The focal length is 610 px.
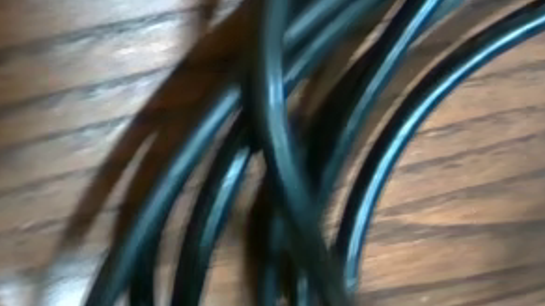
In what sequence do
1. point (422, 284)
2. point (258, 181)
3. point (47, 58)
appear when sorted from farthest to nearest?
1. point (422, 284)
2. point (258, 181)
3. point (47, 58)

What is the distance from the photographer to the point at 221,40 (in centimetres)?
8.9

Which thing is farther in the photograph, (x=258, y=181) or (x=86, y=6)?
(x=258, y=181)

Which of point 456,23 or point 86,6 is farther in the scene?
point 456,23

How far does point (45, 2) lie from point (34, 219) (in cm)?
3.1

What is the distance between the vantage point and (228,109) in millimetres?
84

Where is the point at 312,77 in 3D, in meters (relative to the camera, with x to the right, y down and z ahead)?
(0.006, -0.012, 0.095)

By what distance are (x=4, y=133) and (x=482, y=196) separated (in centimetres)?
8.9

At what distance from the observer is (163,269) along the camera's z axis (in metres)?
0.096

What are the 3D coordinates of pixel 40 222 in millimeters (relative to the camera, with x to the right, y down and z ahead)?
(-34, 10, 84)

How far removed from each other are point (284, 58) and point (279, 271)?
41 millimetres

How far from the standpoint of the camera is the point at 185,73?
8.8cm

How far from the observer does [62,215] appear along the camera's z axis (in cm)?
8.6

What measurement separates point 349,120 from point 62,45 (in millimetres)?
42

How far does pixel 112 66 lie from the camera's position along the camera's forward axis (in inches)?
3.25

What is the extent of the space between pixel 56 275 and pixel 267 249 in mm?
34

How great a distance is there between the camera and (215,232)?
0.297 feet

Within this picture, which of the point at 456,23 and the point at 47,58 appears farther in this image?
the point at 456,23

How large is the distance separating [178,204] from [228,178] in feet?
0.033

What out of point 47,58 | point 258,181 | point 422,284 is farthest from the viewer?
point 422,284

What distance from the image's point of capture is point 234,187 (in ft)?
0.295

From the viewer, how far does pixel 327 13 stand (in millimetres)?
80

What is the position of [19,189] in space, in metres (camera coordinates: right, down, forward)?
(-0.036, 0.005, 0.082)
